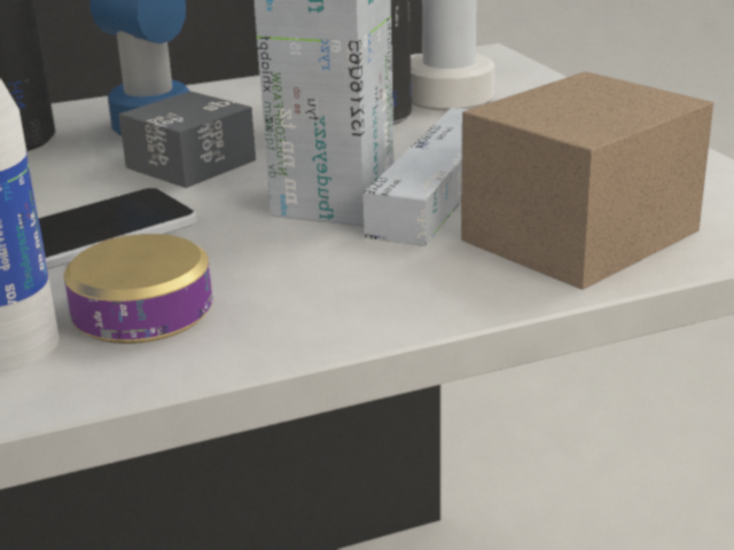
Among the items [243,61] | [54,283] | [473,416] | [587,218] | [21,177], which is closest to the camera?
[21,177]

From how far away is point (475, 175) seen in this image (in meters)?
0.720

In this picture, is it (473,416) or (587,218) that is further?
(473,416)

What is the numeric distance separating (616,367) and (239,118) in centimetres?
138.5

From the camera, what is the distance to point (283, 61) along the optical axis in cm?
74.2

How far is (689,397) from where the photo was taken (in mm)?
2001

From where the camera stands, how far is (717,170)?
854 millimetres

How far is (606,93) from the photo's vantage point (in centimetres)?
73.5

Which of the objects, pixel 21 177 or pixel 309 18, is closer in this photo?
pixel 21 177

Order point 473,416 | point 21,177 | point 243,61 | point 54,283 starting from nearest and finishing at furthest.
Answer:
point 21,177, point 54,283, point 243,61, point 473,416

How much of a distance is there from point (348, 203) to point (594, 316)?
199 millimetres

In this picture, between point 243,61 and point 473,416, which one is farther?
point 473,416

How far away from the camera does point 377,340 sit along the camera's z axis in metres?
0.634

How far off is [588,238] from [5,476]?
14.03 inches

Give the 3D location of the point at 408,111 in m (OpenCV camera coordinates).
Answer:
(0.037, -0.144, 0.978)

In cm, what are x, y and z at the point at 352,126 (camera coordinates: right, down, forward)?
(-1.0, -10.0, 74.7)

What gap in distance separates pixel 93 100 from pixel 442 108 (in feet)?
1.107

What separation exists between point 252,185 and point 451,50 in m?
0.250

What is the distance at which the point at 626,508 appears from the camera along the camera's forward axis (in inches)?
67.96

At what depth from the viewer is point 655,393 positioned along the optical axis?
6.610 ft

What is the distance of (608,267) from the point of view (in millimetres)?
692

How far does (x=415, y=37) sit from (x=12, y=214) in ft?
2.818

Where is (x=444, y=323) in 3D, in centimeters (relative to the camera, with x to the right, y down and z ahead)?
(4.5, 2.9, 64.9)
